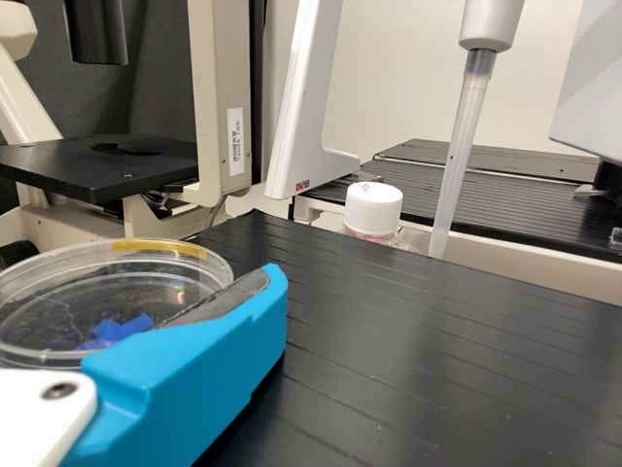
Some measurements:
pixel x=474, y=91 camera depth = 0.314 m
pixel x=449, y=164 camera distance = 0.330 m
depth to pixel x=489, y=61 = 0.307 m
